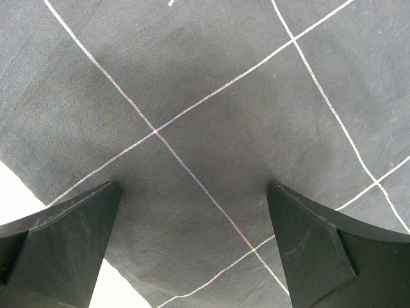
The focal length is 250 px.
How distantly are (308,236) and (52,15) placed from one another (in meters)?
0.155

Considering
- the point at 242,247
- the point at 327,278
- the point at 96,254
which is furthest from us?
the point at 242,247

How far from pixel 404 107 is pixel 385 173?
4.1cm

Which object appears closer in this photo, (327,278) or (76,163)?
(327,278)

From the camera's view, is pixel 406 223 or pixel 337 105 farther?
pixel 406 223

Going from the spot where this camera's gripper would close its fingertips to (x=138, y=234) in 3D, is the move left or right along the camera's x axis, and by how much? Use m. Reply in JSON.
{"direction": "left", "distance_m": 0.034}

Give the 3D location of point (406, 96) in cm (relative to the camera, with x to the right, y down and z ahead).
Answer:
(11.9, -3.6, 14.4)

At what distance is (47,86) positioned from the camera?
13.3 cm

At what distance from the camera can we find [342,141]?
0.150m

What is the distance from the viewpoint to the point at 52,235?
83 millimetres

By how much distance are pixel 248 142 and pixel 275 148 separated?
0.056 ft

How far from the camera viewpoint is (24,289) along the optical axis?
0.072 meters

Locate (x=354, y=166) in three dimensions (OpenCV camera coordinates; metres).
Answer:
(0.095, 0.006, 0.155)

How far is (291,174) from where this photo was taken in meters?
0.152

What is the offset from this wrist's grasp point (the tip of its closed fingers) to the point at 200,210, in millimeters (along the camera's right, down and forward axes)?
(5, 15, 3)

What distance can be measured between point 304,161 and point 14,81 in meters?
0.169

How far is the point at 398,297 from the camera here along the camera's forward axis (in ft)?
0.181

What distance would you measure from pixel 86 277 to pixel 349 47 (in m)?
0.174

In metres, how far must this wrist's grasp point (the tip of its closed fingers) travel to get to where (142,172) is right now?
0.031

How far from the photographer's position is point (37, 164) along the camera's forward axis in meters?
0.142

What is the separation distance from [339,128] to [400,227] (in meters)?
0.090

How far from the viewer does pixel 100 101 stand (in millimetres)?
136

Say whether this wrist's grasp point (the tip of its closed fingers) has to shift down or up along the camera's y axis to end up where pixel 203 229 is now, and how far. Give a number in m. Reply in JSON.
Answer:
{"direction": "down", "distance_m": 0.027}

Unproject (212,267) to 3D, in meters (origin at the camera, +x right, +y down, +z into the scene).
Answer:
(0.007, 0.072, 0.165)

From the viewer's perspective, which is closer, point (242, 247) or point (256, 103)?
point (256, 103)

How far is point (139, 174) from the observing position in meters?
0.144

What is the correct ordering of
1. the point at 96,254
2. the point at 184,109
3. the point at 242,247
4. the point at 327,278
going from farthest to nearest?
1. the point at 242,247
2. the point at 184,109
3. the point at 96,254
4. the point at 327,278
